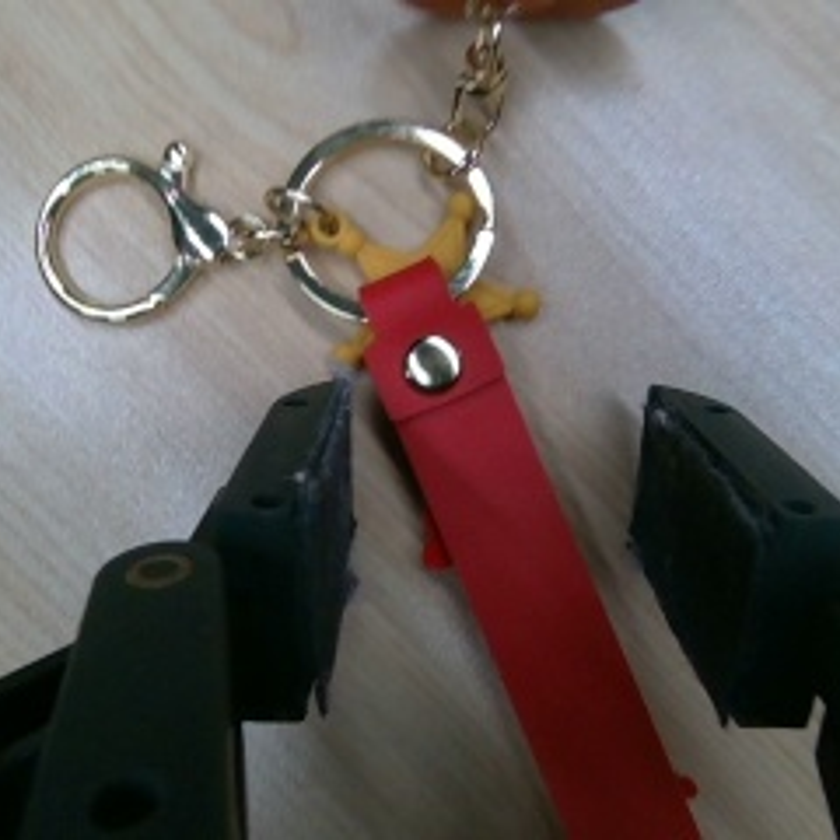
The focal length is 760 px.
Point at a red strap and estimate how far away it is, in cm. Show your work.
Pixel: (516, 561)
Endpoints: (466, 589), (572, 542)
Span in pixels = √((572 − 466)² + (589 − 542)²) = 116 px
True span ≈ 1.4 cm
Distance = focal length × true span ÷ span in pixels = 760 × 1.4 ÷ 116 = 9.2 cm
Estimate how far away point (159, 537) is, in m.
0.113
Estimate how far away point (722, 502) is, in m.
0.074
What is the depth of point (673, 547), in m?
0.085
